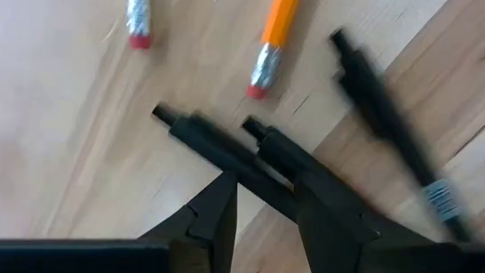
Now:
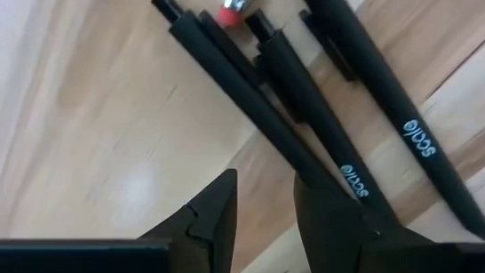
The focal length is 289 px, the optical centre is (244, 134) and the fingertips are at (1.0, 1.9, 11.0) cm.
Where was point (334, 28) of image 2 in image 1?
[363, 90]
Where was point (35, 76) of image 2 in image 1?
[89, 136]
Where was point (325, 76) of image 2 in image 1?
[346, 139]
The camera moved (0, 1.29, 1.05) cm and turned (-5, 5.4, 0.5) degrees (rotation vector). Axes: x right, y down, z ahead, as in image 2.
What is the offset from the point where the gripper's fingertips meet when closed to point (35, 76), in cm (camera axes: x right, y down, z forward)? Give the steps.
Same point in image 1: (89, 136)
Lens distortion: small
Corrected for the turn = (89, 136) rotated by (5, -5.4, -0.5) degrees = (51, 112)
Shift in y = 112 - 76 = 36 px
Pixels from centre = 112 - 134 = -22 px
Depth = (focal length * move down - pixels from centre * move ahead) / shift = (289 * 1.29 - (-22) * 1.05) / 36 = (372.81 - (-23.1)) / 36 = 395.91 / 36 = 11.0 cm
Right of the camera = (x - centre x) * depth / focal length = (35 - 244) * 11.0 / 289 = -8.0 cm
Down from the camera = (y - centre y) * depth / focal length = (76 - 134) * 11.0 / 289 = -2.2 cm
Offset = (right, down, depth) - fingertips = (-8.0, -2.2, 11.0) - (1.0, 1.9, 11.0) = (-9.0, -4.1, 0.0) cm
Between the fingers? no
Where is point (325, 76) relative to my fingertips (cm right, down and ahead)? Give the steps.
Same point in image 1: (346, 139)
Lens distortion: small
Corrected for the turn = (346, 139) rotated by (5, -5.4, -0.5) degrees = (316, 113)
Shift in y = 113 - 76 = 37 px
Pixels from centre = 113 - 134 = -21 px
Depth = (focal length * move down - pixels from centre * move ahead) / shift = (289 * 1.29 - (-21) * 1.05) / 37 = (372.81 - (-22.05)) / 37 = 394.86 / 37 = 10.7 cm
Right of the camera = (x - centre x) * depth / focal length = (325 - 244) * 10.7 / 289 = 3.0 cm
Down from the camera = (y - centre y) * depth / focal length = (76 - 134) * 10.7 / 289 = -2.1 cm
Offset = (right, down, depth) - fingertips = (3.0, -2.1, 10.7) - (1.0, 1.9, 11.0) = (2.0, -4.0, -0.3) cm
Between the fingers? no
